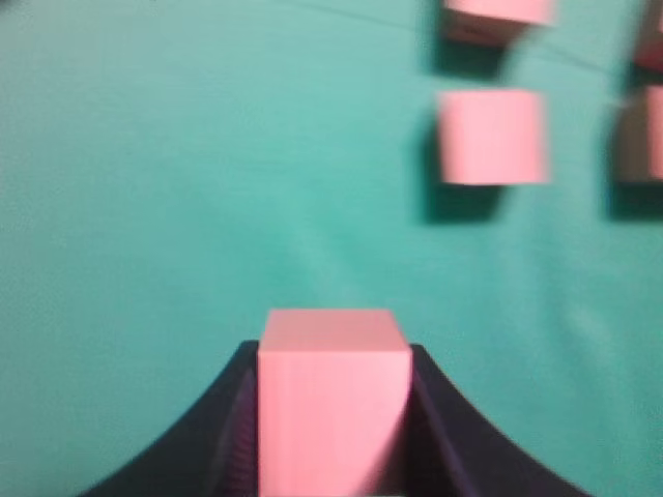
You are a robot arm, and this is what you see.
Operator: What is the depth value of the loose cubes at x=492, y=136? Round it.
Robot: 0.19 meters.
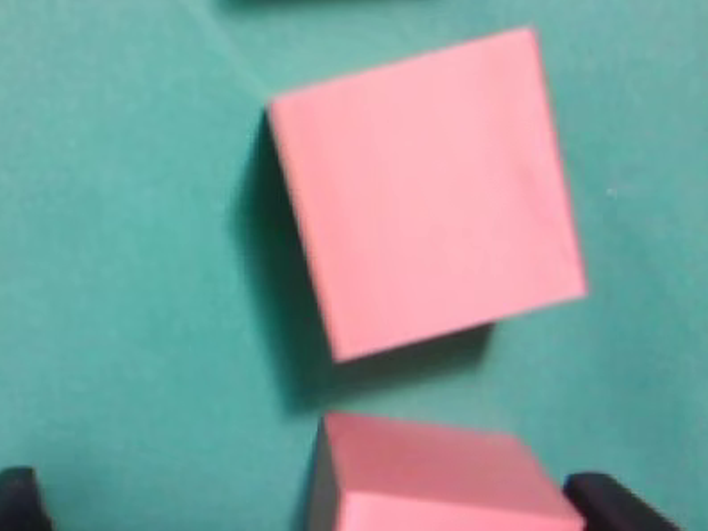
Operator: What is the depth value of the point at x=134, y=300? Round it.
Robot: 0.13 meters.
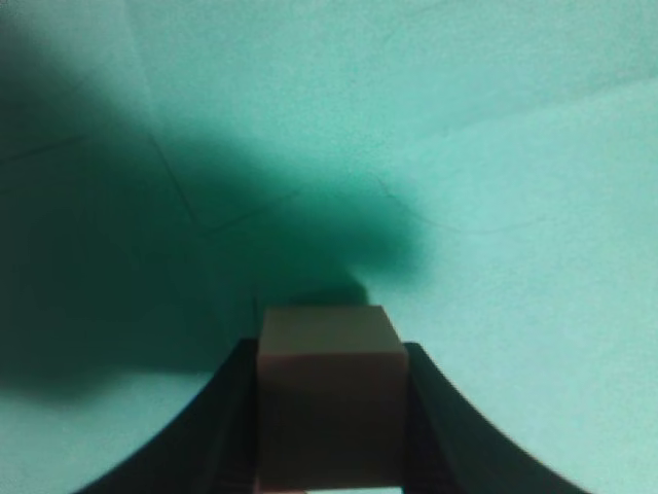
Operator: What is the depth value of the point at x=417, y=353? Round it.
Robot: 0.11 meters.
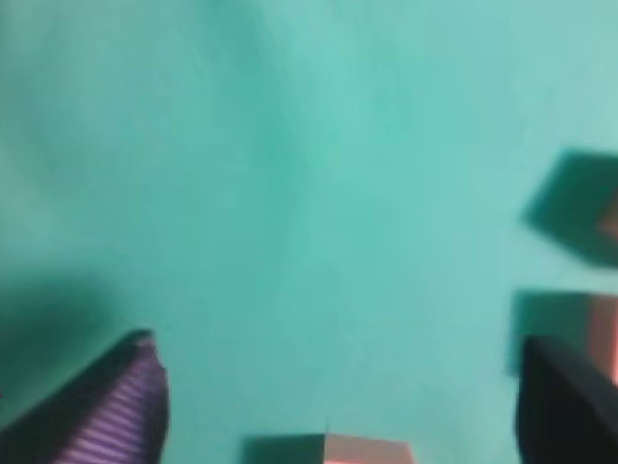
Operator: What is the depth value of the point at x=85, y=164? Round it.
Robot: 0.24 meters.
